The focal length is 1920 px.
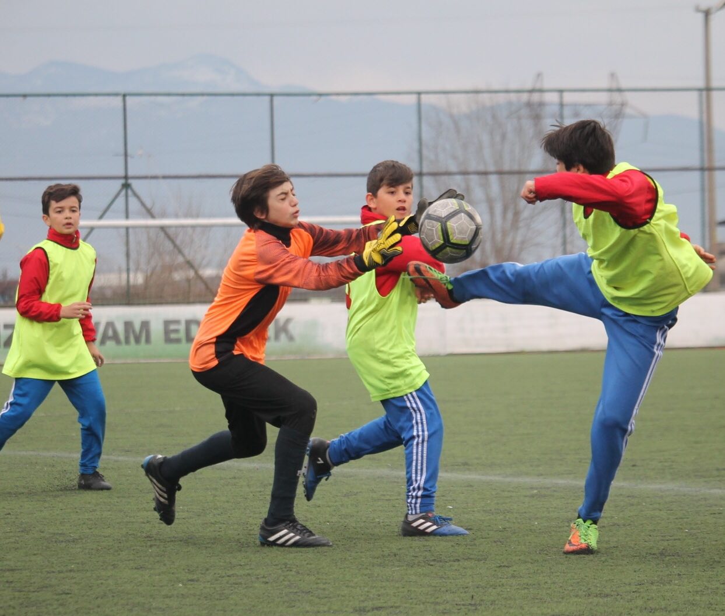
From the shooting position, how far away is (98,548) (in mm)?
7704

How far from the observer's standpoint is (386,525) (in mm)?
8616

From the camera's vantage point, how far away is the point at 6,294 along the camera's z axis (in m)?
31.0

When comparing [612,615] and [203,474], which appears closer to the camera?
[612,615]

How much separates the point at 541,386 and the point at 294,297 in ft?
40.0

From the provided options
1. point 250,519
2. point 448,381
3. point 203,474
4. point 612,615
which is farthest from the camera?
point 448,381

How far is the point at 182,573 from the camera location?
695cm

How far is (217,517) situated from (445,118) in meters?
32.5

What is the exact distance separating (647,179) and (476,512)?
8.02 feet

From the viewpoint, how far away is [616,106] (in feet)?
128

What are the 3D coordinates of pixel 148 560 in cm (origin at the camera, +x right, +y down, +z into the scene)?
(-82, 97, 734)

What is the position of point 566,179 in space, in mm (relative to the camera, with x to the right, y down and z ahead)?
(729, -460, 6873)

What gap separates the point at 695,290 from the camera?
25.0 ft

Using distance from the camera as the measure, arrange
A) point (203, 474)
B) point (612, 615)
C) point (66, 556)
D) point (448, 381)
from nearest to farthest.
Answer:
point (612, 615), point (66, 556), point (203, 474), point (448, 381)

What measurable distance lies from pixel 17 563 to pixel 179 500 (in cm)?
263

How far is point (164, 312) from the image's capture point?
96.4 feet

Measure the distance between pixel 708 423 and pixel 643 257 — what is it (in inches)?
291

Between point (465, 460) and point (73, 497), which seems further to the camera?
point (465, 460)

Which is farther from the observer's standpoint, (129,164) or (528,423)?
(129,164)

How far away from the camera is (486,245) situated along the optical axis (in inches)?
1651

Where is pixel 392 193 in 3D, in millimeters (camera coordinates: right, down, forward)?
(136, -514, 8652)

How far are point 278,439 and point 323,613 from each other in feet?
7.06

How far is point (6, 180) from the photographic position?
34.0m
